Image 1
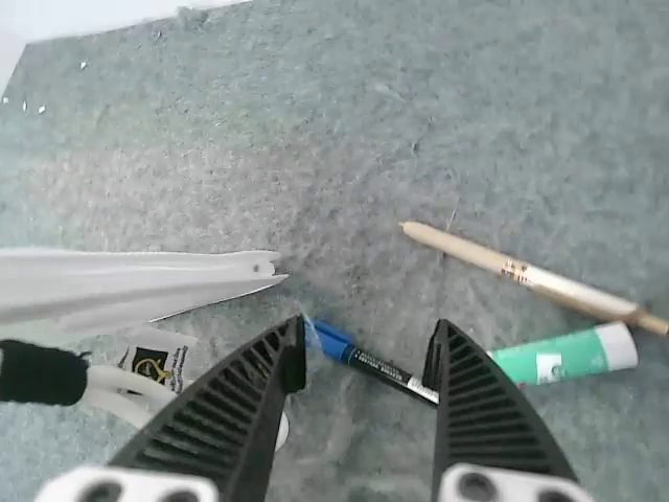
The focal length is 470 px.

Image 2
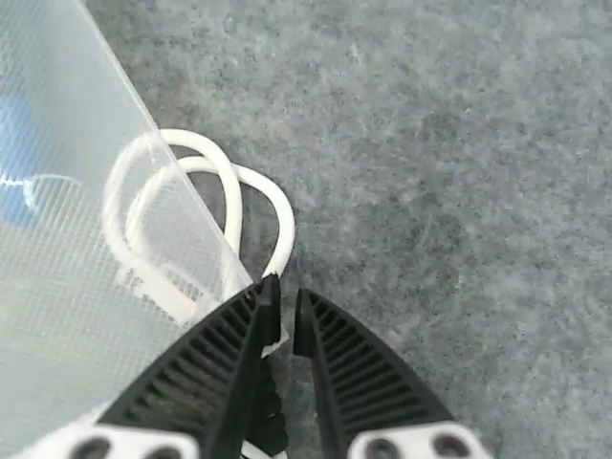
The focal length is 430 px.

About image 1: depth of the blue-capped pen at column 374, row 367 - 10.1 inches
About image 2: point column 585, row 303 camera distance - 6.4 inches
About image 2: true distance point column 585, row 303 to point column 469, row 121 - 3.2 inches
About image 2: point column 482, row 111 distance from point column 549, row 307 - 3.1 inches
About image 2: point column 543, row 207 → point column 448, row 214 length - 1.5 inches
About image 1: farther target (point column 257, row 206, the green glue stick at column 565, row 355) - point column 257, row 206
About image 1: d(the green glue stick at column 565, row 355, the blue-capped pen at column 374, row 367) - 3.7 inches
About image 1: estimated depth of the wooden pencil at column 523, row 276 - 9.6 inches
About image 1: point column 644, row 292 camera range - 8.9 inches
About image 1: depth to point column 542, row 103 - 11.5 inches
